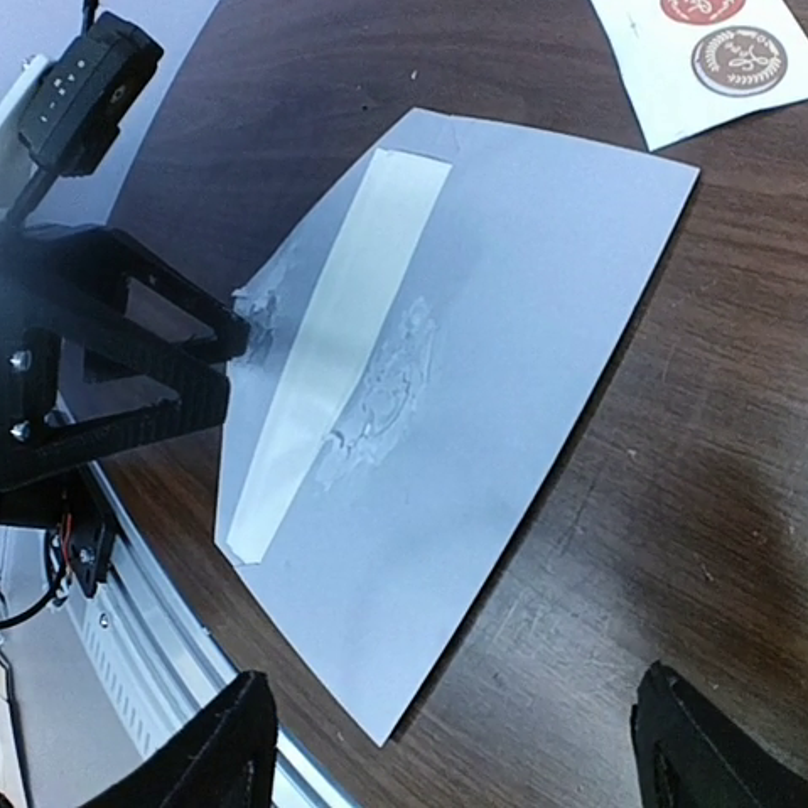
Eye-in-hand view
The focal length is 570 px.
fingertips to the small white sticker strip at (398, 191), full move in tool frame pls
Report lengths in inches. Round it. left: 1 / up: 3 / forward: 7
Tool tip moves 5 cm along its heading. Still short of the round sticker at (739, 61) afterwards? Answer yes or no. yes
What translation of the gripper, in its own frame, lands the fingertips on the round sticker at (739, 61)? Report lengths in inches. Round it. right: 4 / up: 5 / forward: 5
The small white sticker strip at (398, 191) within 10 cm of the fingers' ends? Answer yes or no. no
